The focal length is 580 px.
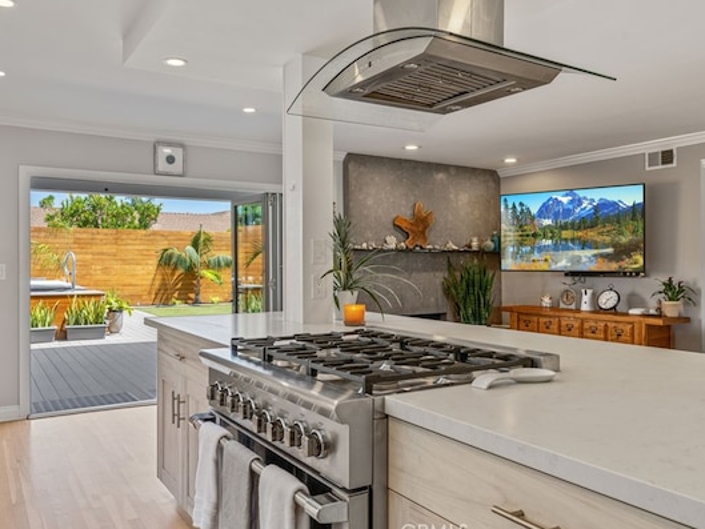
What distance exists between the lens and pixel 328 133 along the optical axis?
9.82 feet

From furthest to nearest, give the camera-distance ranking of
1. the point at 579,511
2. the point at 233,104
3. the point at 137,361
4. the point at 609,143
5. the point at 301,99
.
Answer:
the point at 137,361 > the point at 609,143 > the point at 233,104 > the point at 301,99 > the point at 579,511

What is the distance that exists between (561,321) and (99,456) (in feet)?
13.9

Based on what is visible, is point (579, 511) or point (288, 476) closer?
point (579, 511)

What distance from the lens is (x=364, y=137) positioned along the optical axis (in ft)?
16.8

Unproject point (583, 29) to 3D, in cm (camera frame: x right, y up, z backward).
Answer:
(109, 111, -274)

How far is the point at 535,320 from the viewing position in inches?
234

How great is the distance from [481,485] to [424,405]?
0.66 feet

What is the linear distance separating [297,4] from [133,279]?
9566 millimetres

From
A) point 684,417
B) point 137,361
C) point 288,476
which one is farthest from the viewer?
point 137,361

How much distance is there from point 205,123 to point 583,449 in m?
4.25

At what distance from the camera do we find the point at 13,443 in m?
3.77

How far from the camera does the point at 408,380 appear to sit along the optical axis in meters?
1.34

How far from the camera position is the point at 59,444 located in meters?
3.75

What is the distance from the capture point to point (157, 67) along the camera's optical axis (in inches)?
115

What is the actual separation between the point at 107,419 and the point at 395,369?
3.64 metres

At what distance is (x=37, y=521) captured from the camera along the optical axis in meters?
2.63

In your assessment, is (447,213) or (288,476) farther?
(447,213)

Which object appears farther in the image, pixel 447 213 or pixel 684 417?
pixel 447 213

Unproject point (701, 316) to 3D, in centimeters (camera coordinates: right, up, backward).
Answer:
(304, -45, -510)

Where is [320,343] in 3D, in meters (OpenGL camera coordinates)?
(-0.11, -0.26, -1.93)

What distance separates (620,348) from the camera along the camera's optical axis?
196 cm

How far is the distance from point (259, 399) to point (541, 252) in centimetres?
506
